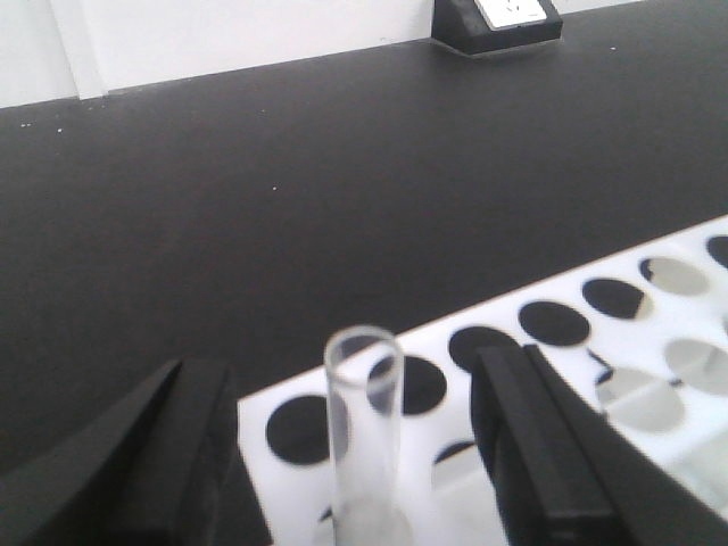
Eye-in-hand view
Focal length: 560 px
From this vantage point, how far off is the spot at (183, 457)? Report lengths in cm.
8.3
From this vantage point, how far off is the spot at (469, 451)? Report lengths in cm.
15.2
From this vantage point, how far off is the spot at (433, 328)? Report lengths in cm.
18.9
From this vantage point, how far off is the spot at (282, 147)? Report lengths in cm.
50.7
